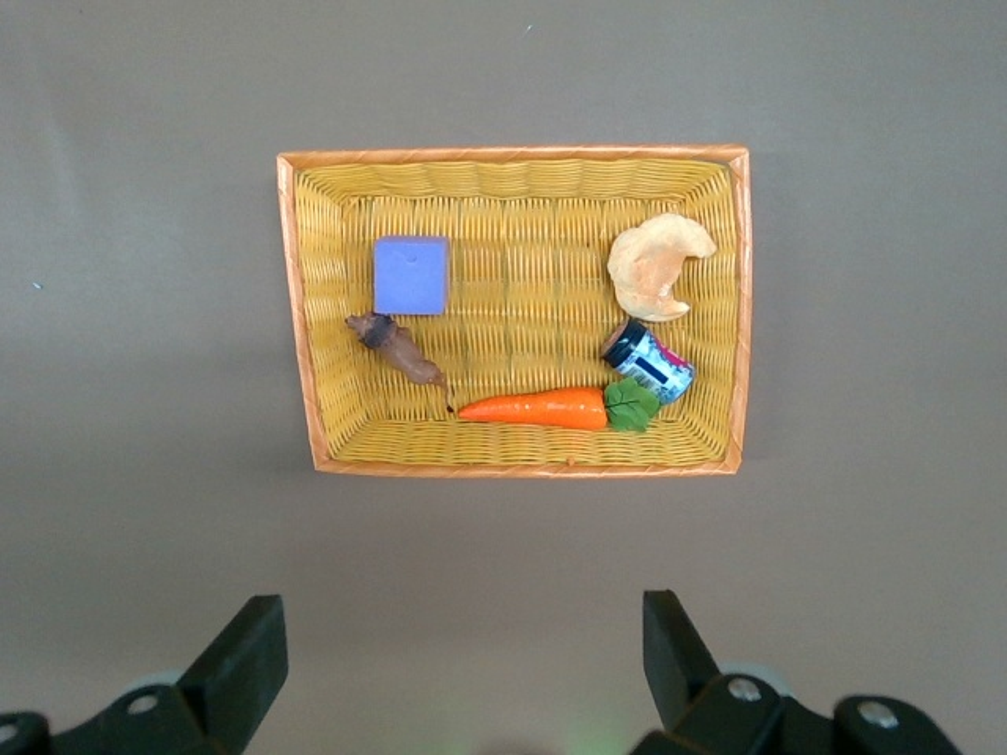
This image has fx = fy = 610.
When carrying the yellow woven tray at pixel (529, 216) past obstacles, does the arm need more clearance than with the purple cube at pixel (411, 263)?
yes
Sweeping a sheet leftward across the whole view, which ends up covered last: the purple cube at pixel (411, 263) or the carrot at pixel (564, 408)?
the purple cube
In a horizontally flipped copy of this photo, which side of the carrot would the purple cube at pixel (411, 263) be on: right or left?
right
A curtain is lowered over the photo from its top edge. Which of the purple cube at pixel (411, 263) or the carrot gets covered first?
the purple cube
